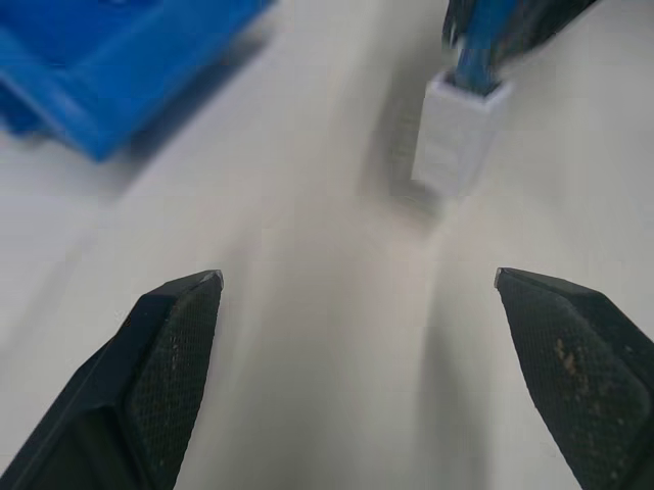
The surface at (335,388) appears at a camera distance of 12.8 centimeters.
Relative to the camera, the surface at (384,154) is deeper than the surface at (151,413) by 11.2 centimeters.
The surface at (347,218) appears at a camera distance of 16.1 centimeters.
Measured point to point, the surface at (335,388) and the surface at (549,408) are 6.6 centimeters apart.
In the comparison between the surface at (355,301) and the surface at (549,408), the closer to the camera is the surface at (549,408).
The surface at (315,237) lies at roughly 15.8 centimeters from the camera.
